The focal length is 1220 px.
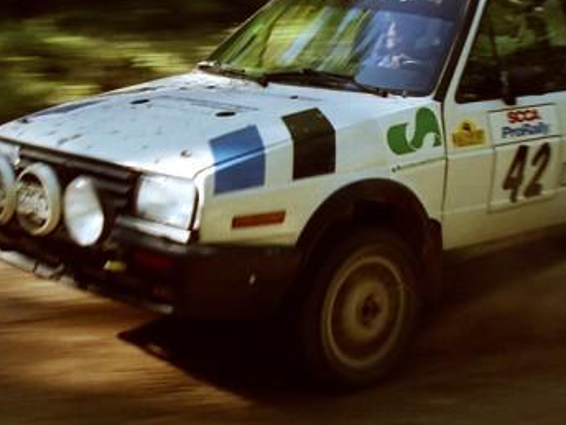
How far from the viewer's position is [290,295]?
5224 millimetres

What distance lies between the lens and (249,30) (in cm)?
669

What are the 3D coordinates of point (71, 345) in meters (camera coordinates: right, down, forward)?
(-1.01, 0.63, 5.98)

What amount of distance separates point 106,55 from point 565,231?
7.53m

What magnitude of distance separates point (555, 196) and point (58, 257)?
2.60 meters

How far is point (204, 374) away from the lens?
18.7ft

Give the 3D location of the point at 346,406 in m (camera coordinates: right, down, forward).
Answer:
(0.28, 0.85, 5.39)

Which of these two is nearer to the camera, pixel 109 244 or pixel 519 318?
pixel 109 244

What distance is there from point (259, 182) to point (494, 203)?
5.01 feet

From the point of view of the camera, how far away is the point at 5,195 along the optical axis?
5479 mm

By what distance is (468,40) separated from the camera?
5.86 meters

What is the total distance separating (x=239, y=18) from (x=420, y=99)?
9.83m

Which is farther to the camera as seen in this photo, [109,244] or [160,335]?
[160,335]

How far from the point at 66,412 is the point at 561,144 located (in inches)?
111

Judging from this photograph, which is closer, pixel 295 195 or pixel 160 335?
pixel 295 195

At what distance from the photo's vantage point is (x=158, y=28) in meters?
14.8

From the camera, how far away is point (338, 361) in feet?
17.6

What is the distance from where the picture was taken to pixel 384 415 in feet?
17.3

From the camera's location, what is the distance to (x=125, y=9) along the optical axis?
15.3 m

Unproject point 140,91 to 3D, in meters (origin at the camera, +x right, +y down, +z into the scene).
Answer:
(-0.70, -0.60, 6.12)

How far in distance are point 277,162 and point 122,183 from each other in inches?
25.3
